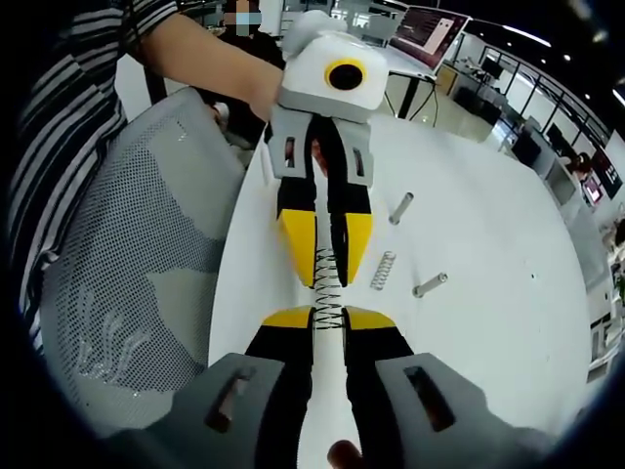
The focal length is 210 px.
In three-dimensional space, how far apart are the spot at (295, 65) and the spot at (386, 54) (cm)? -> About 73.1 cm
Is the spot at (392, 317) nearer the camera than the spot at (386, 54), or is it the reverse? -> The spot at (392, 317)
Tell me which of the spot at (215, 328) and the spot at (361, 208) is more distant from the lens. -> The spot at (215, 328)
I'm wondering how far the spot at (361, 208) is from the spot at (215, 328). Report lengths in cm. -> About 19.5 cm
